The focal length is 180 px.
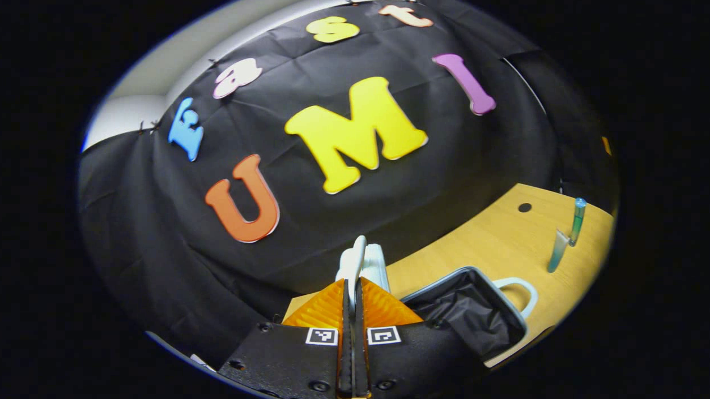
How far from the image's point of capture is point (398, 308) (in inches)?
3.33

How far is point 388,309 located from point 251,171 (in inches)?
20.57

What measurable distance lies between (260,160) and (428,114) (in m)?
0.475

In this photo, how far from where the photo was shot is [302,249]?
55.2 cm

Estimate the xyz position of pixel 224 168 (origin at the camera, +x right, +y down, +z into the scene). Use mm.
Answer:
(-415, -114, 455)

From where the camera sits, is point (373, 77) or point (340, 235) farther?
point (340, 235)

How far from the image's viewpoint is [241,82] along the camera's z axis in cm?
36.0

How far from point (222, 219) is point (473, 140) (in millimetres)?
876

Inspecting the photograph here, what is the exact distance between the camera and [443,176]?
1.565 feet

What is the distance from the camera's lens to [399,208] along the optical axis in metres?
0.515

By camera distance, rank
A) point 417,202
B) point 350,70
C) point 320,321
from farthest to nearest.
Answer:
1. point 417,202
2. point 350,70
3. point 320,321

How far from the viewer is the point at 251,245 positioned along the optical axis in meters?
0.546

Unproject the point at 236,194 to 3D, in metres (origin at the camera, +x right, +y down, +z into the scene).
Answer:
(-0.378, -0.019, 0.484)

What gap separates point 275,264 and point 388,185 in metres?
0.506

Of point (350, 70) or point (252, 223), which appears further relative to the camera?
point (252, 223)

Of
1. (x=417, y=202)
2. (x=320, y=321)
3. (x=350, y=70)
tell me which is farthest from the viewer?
(x=417, y=202)

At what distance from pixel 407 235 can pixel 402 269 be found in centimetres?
15.0

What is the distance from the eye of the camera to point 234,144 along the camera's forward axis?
1.387 ft

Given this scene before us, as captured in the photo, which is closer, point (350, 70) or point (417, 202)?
point (350, 70)

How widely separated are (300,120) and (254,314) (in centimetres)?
89.3

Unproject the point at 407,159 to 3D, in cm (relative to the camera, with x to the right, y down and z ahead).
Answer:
(14.1, -12.1, 45.6)

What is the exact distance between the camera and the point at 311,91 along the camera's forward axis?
0.371m

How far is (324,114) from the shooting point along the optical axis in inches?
15.88
